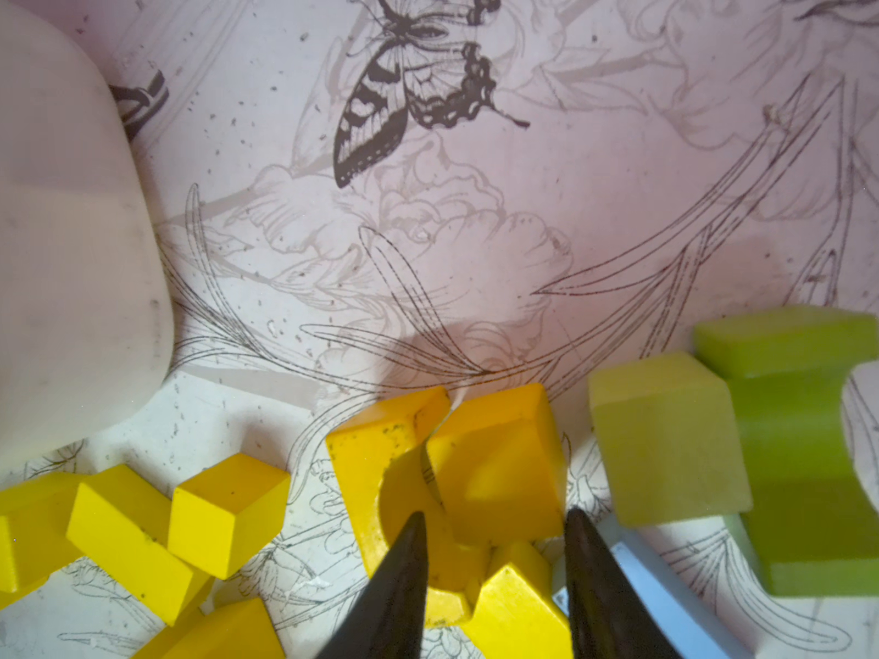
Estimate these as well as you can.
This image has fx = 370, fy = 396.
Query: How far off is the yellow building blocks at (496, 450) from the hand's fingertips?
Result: 2.1 centimetres
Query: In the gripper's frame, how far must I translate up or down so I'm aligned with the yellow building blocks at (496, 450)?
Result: up by 2.0 centimetres
